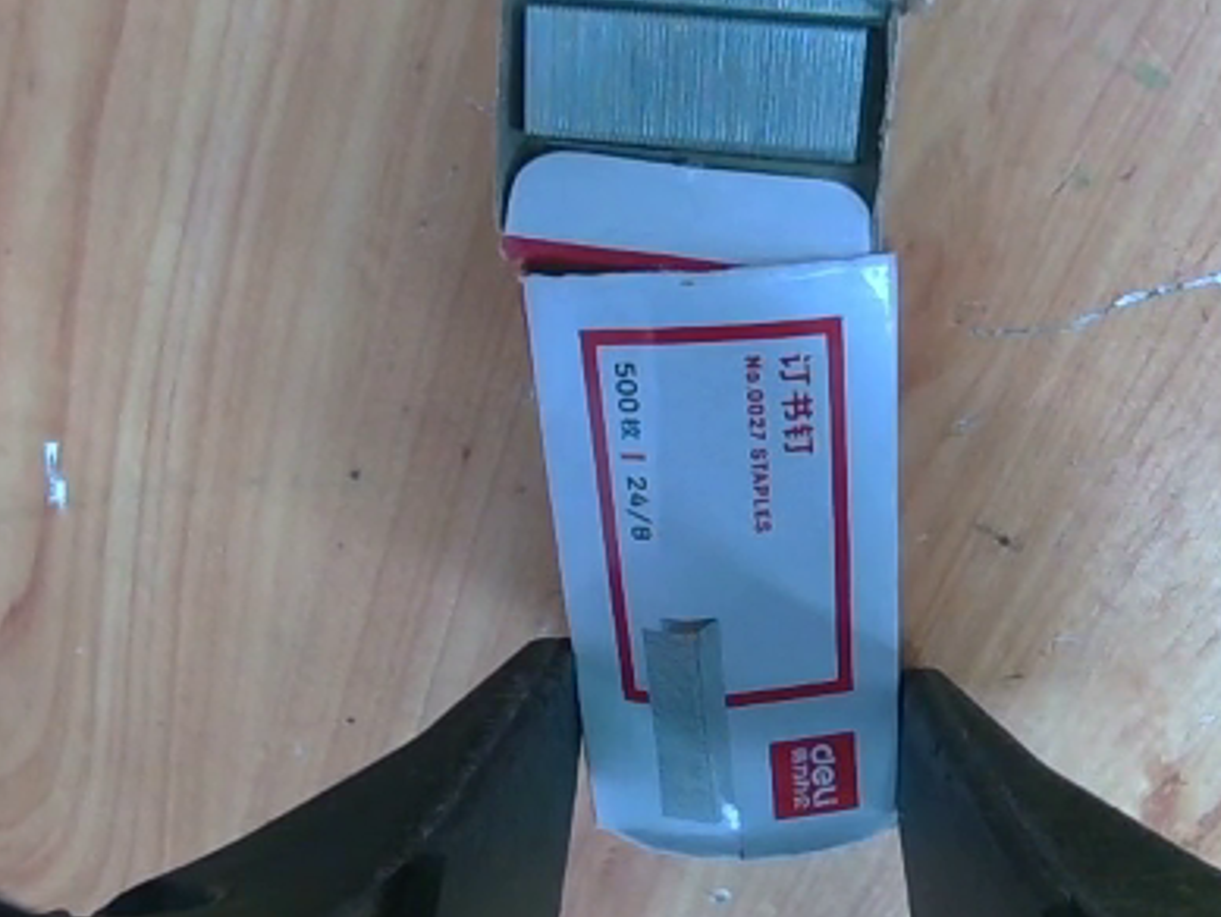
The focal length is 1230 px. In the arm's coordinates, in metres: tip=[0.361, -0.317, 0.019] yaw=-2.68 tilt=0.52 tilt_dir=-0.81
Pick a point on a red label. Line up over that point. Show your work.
Red label: at (817, 780)
Where the gripper would land: (735, 678)
Error right in the image ≈ 0.012 m
Error up in the image ≈ -0.007 m
Image right, in the arm's axes = (cos(yaw), sin(yaw)) = (cos(-2.68), sin(-2.68)) = (-0.895, -0.445)
Image up, in the arm's axes = (-sin(yaw), cos(yaw)) = (0.445, -0.895)
Move = error right × image right + error up × image up = 0.012 × (-0.895, -0.445) + (-0.007) × (0.445, -0.895) = (-0.014, 0.001) m
Target = tip + move = (0.361, -0.317) + (-0.014, 0.001) = (0.347, -0.316) m
Length of the move = √((-0.014)² + 0.001²) = 0.014 m
Lined up already (within 0.02 m)? 0.014 < 0.02, so yes
